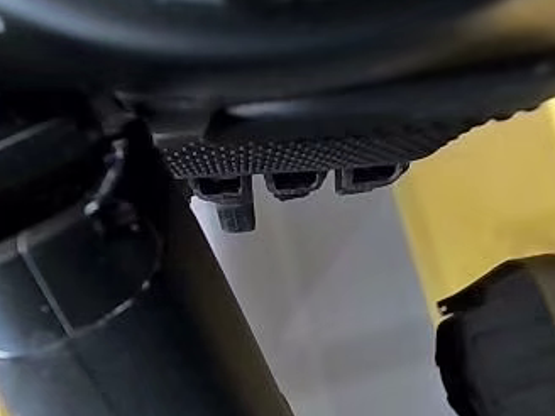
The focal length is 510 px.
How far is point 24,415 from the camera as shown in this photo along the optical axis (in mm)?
56

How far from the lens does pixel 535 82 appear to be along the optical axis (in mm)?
63

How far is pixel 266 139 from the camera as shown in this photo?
0.073m

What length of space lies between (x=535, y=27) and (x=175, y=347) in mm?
49

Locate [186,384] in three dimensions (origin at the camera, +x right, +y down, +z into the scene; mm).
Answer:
(-11, 21, 58)

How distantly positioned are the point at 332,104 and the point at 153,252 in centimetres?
2.6

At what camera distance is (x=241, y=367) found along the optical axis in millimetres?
64

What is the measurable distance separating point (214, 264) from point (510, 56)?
0.040 metres

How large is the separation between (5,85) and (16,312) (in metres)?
0.023

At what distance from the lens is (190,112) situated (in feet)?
0.205

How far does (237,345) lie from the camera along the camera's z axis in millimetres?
65

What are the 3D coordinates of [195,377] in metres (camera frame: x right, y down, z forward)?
(-0.010, 0.020, 0.058)

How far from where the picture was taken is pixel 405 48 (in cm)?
5.4

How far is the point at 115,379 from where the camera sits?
0.055 meters

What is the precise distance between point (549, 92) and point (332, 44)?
0.030 meters

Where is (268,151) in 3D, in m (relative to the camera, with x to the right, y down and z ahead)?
(-0.001, -0.008, 0.079)

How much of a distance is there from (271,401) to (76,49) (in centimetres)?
4.8

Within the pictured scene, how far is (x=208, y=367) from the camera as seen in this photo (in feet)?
0.196
